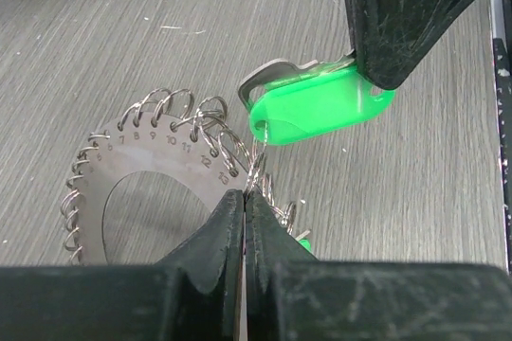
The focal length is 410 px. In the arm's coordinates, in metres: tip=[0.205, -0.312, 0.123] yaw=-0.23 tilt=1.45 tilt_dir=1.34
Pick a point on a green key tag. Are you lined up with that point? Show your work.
Green key tag: pixel (319, 99)
Where the gripper would land if it went straight down: (253, 282)
Offset right in the picture ~ 0.025 m
Offset up in the picture ~ 0.016 m
Picture right, in the arm's axes = (cos(yaw), sin(yaw)) = (cos(-0.23), sin(-0.23)) = (0.974, -0.228)
Picture up, in the arm's axes = (-sin(yaw), cos(yaw)) = (0.228, 0.974)
Move = offset right * picture right + offset up * picture up = 0.025 * (0.974, -0.228) + 0.016 * (0.228, 0.974) = (0.028, 0.010) m
Goal = tip + move = (0.205, -0.312) + (0.028, 0.010) = (0.233, -0.302) m
Length of the move = sqrt(0.028**2 + 0.010**2) = 0.030 m
Lined up (within 0.02 m)? 0.030 >= 0.02, so no
